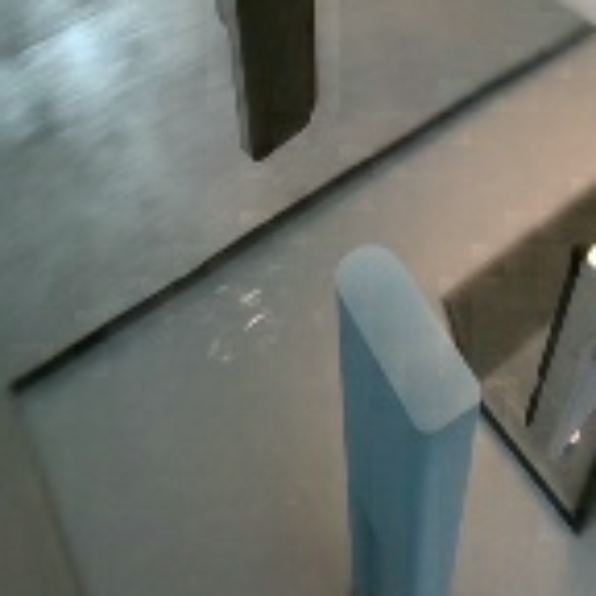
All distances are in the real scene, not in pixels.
Between the spot at (304, 507) and the spot at (585, 585), the distance is 0.136m.
The range from the camera to the spot at (122, 478) is 0.337m.
The distance from the camera to the spot at (304, 507) is 0.317m.
The distance between the lens and the spot at (291, 581) is 0.298m.
By my estimate, the spot at (88, 279) is 0.380m from the camera.
Of the spot at (585, 585) and the spot at (436, 457), the one in front from the camera's view is the spot at (436, 457).
Seen from the camera, the spot at (26, 320) lies at a depth of 0.369m.
A straight line from the spot at (88, 279) to the spot at (436, 457) would be 0.267m long.
